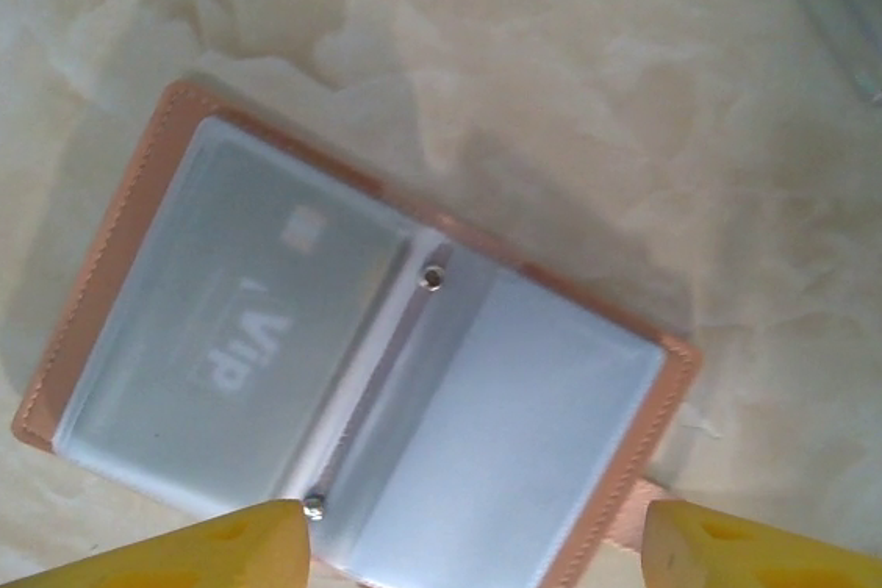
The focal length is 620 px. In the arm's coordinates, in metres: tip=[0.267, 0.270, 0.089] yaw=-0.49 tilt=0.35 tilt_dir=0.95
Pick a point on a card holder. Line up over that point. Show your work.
Card holder: at (283, 330)
Going straight down, the gripper lands at: (462, 402)
Gap right in the image ≈ -0.045 m
Gap up in the image ≈ 0.021 m
Image right, in the arm's axes = (cos(yaw), sin(yaw)) = (cos(-0.49), sin(-0.49)) = (0.882, -0.471)
Image up, in the arm's axes = (-sin(yaw), cos(yaw)) = (0.471, 0.882)
Move = gap right × image right + gap up × image up = -0.045 × (0.882, -0.471) + 0.021 × (0.471, 0.882) = (-0.030, 0.040) m
Goal = tip + move = (0.267, 0.270) + (-0.030, 0.040) = (0.237, 0.310) m
Length of the move = √((-0.030)² + 0.040²) = 0.050 m
Lined up before the move (within 0.02 m)? 0.050 ≥ 0.02, so no
